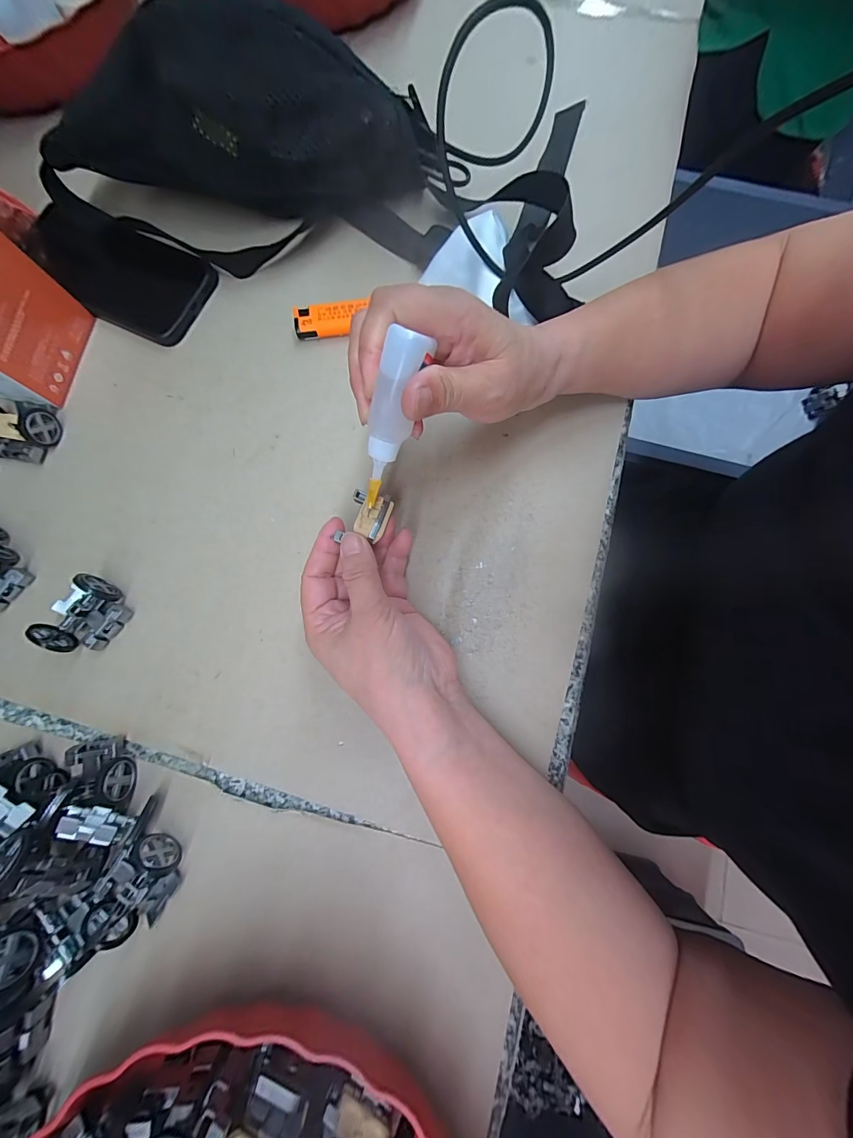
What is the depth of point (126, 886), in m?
0.215
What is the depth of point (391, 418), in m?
0.186
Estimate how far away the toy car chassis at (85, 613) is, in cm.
25.6
